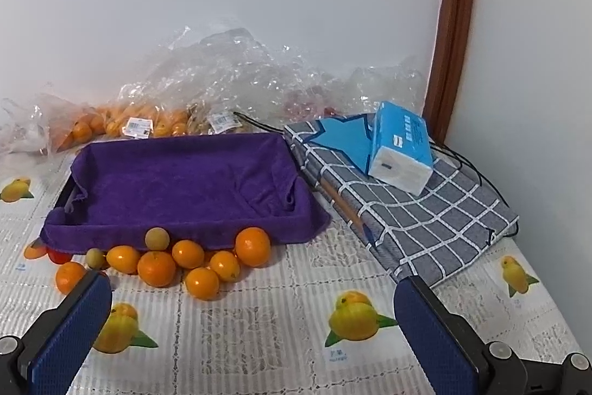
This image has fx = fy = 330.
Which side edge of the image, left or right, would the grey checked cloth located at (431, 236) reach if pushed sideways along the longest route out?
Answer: left
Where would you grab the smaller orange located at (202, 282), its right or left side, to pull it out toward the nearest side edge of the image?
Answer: left
